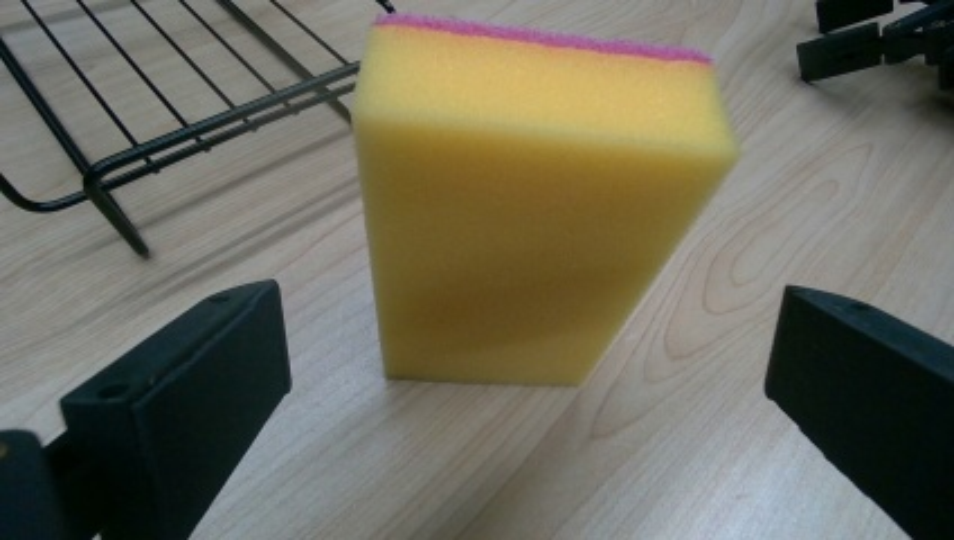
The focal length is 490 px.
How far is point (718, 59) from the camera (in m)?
0.313
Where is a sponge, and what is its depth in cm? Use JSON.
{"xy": [547, 151], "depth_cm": 8.6}
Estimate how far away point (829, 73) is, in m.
0.294
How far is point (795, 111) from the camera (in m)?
0.290
